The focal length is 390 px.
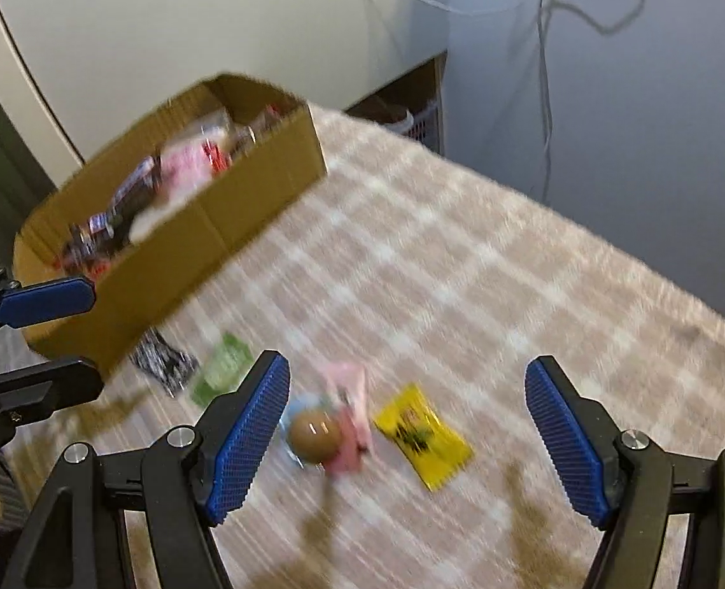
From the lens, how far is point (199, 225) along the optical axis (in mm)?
235

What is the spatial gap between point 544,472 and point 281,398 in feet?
0.440

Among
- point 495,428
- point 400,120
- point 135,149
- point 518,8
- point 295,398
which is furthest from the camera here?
point 400,120

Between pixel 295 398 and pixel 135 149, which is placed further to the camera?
pixel 135 149

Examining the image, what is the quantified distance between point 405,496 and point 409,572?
4.0 centimetres

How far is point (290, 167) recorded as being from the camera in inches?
10.55

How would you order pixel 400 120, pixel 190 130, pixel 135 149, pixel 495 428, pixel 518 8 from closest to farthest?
pixel 495 428 → pixel 190 130 → pixel 135 149 → pixel 518 8 → pixel 400 120

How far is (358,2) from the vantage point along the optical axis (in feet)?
1.491

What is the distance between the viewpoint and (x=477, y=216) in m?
0.250

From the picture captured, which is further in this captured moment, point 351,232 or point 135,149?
point 135,149

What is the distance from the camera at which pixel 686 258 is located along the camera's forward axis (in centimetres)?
52.6

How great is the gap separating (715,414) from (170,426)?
0.317m

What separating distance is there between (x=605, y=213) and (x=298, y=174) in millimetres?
611

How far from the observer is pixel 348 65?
20.63 inches

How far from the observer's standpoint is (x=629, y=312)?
193mm

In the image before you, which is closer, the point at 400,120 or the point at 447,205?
the point at 447,205

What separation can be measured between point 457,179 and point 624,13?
0.413m

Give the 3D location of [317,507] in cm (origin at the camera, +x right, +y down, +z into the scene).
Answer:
(-2.4, 10.7, 17.7)

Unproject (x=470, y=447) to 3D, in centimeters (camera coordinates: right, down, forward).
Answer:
(5.1, 7.6, 17.9)

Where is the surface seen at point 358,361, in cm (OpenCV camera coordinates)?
(-0.2, 3.7, 21.3)

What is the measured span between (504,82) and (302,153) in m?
0.524

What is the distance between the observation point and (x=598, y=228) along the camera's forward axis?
0.663m

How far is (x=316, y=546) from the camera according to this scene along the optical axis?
166 millimetres
